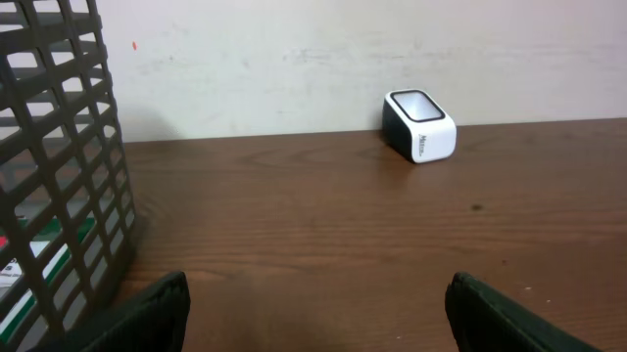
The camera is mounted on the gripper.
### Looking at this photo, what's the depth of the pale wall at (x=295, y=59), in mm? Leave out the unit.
550

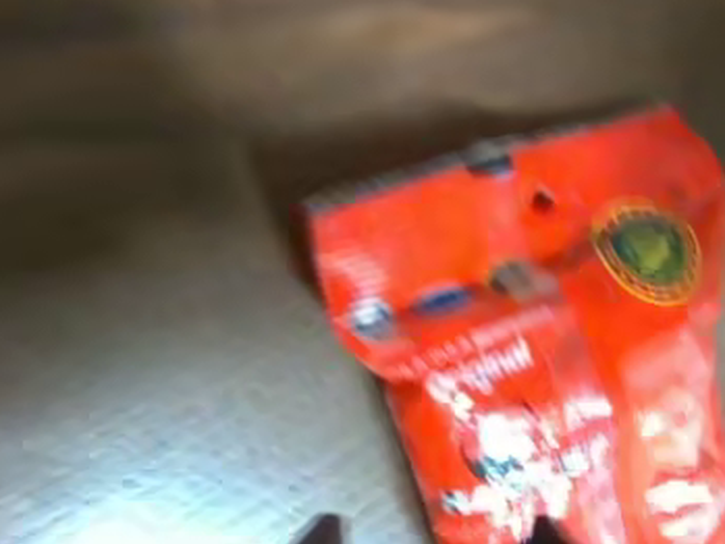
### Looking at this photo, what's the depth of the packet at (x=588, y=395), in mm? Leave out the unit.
143

